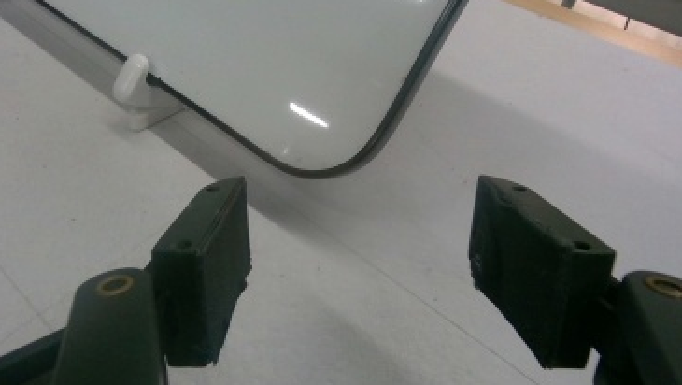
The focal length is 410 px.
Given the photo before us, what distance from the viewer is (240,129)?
0.163m

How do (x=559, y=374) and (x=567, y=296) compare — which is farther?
(x=559, y=374)

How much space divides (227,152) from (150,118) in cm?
4.1

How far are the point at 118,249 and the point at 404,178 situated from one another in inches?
5.06

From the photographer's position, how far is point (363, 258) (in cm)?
16.7

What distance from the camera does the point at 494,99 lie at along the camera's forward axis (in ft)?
0.832

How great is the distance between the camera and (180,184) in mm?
178

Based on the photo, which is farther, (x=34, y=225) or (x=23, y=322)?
(x=34, y=225)

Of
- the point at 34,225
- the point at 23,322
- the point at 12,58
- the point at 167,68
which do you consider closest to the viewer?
the point at 23,322

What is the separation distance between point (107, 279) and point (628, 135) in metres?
0.284

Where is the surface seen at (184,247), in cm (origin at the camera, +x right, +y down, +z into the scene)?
(-2.8, 1.0, 7.1)

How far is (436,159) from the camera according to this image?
21.1 cm

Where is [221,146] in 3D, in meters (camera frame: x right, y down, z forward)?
(-0.058, -0.022, 0.195)

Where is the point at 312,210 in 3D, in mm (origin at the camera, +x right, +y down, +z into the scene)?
(-12, 8, 178)

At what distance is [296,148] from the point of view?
15.4 centimetres

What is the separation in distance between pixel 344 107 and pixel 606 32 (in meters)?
0.374

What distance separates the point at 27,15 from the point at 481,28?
314mm

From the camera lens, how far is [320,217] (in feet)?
0.580

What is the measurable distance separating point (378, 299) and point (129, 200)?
111 mm

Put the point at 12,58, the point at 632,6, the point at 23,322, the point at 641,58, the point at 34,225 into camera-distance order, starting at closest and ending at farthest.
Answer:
the point at 23,322 → the point at 34,225 → the point at 12,58 → the point at 641,58 → the point at 632,6

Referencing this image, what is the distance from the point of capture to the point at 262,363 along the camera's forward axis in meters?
0.136

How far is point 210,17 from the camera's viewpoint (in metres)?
0.167
